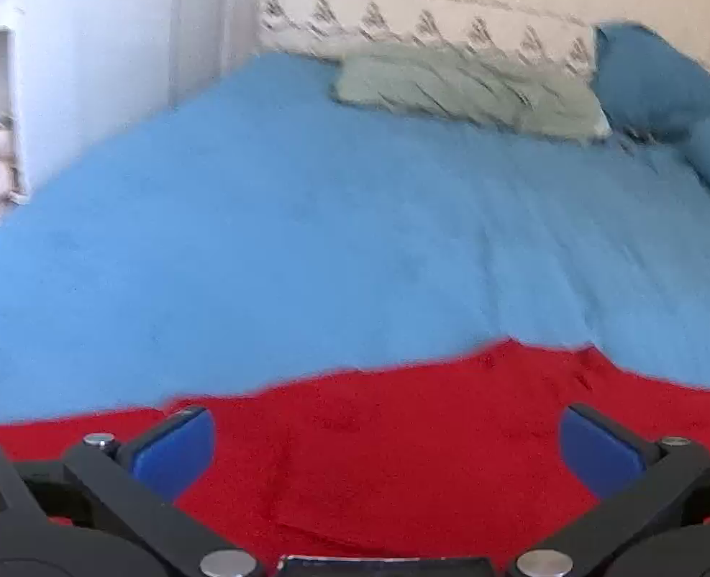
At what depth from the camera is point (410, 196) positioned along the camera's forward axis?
2.407ft

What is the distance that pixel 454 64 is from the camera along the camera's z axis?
1.170 metres

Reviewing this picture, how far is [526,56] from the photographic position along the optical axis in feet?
4.493

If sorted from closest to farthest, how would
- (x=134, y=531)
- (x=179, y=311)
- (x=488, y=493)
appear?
1. (x=134, y=531)
2. (x=488, y=493)
3. (x=179, y=311)

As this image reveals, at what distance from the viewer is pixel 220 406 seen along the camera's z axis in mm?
368

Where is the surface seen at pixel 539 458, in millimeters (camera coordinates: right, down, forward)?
(131, 123, 352)

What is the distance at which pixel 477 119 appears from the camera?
1.127 meters

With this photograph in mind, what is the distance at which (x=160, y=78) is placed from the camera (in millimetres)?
1238

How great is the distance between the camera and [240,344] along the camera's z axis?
42.9 centimetres

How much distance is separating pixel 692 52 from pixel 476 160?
97.8 centimetres

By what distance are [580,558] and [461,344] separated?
0.408m

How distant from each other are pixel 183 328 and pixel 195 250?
5.13 inches

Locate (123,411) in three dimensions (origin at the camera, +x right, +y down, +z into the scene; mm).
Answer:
(-166, 87, 347)

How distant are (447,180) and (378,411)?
1.695 ft

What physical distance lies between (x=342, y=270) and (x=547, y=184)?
487 millimetres

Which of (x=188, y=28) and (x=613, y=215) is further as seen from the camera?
(x=188, y=28)

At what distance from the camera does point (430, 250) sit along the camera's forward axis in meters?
0.606

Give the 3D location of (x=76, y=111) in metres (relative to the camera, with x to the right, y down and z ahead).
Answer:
(-0.553, -0.345, 0.904)

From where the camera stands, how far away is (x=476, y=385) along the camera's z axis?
41.5 centimetres

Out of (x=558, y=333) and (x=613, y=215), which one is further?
(x=613, y=215)

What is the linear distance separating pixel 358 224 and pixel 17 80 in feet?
2.041

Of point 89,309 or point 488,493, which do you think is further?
point 89,309

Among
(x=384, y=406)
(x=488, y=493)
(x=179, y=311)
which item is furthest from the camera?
(x=179, y=311)
